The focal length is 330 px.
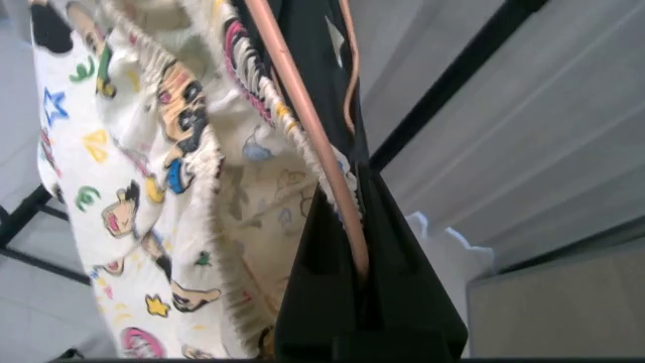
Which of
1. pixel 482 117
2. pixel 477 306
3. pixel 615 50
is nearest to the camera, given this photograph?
pixel 615 50

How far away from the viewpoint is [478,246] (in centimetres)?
156.3

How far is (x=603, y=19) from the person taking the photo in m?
0.735

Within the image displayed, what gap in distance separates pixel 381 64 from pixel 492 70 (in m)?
0.303

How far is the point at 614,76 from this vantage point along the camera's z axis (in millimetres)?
829

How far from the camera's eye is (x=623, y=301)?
930 mm

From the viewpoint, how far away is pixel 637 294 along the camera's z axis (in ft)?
2.982

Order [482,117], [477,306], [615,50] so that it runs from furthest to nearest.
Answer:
[477,306] > [482,117] > [615,50]

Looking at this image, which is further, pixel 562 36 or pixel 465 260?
pixel 465 260

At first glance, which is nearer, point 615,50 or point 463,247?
point 615,50

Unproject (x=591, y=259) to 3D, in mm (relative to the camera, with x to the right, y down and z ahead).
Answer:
(882, 258, 1045)

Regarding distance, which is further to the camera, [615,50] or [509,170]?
[509,170]

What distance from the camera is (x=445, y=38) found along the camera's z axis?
0.848 m

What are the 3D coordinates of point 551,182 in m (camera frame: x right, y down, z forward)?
(0.833, 0.006, 1.158)

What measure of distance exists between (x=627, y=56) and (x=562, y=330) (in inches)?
32.42

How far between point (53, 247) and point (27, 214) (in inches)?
4.86

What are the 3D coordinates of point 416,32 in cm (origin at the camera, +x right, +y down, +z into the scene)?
(25.5, -38.8, 85.4)

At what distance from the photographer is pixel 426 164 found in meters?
1.230

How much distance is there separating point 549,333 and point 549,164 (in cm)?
56.1

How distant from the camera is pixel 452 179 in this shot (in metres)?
1.259

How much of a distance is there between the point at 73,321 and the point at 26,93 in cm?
82.3

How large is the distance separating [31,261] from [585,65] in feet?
5.147

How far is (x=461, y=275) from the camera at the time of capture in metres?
1.457
